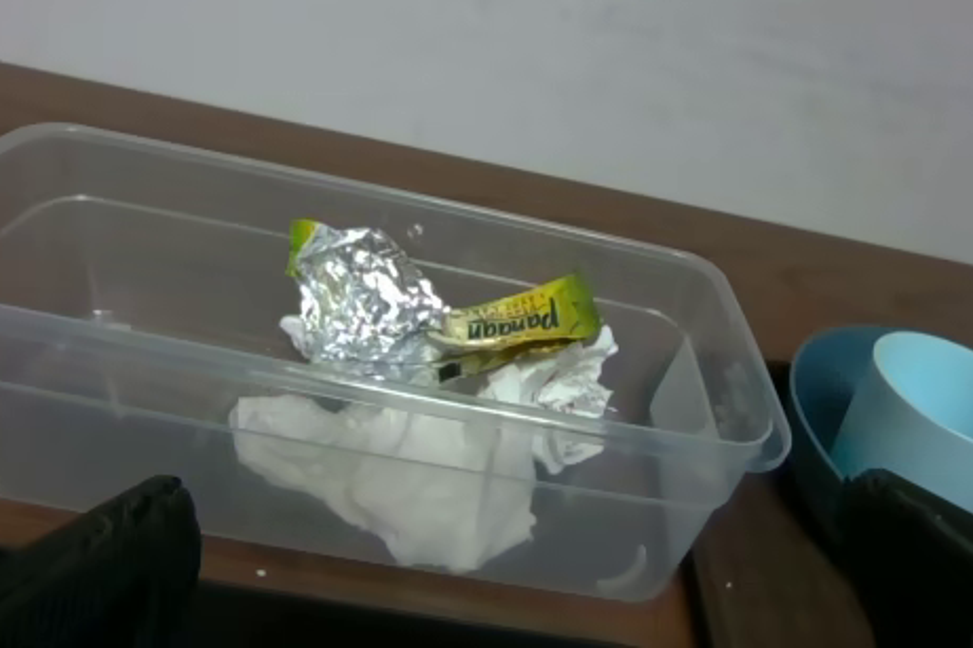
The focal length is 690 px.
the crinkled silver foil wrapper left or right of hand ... left
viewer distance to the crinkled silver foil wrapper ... 308 millimetres
